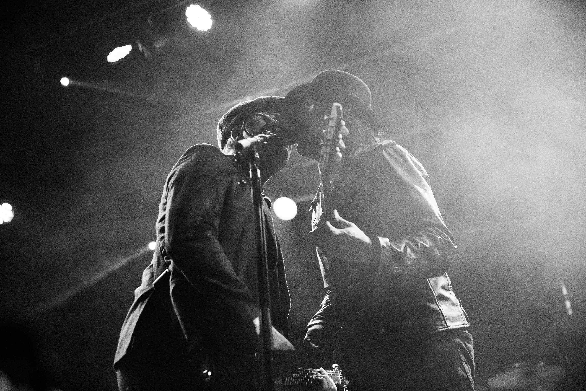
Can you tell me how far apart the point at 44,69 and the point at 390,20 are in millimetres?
5091

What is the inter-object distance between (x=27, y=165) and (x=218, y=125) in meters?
5.97

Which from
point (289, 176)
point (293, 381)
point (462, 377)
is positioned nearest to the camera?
point (462, 377)

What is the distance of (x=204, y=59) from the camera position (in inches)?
239

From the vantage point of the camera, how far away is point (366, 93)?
11.8ft

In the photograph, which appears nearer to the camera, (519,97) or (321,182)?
(321,182)

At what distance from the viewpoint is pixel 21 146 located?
23.9 ft

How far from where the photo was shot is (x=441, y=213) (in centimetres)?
636

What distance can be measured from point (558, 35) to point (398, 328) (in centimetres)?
537

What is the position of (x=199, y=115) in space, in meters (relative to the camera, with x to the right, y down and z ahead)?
(-1.52, -1.30, 6.57)

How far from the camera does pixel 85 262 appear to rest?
7.37m

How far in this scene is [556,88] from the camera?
19.1 ft

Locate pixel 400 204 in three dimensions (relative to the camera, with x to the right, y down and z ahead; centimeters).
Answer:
(64, 5, 241)

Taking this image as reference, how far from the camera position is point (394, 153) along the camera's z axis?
2.65m

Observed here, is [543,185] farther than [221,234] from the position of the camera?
Yes

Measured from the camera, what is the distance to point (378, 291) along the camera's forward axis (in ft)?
7.40

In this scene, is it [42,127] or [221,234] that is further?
[42,127]

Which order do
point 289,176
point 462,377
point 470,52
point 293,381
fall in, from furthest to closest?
1. point 289,176
2. point 470,52
3. point 293,381
4. point 462,377

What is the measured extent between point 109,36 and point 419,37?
436 cm

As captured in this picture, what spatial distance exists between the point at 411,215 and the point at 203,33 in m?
4.47

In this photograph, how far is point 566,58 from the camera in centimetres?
569

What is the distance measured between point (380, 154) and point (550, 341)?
514cm

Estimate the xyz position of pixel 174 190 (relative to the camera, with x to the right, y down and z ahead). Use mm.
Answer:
(-627, -26, 2139)
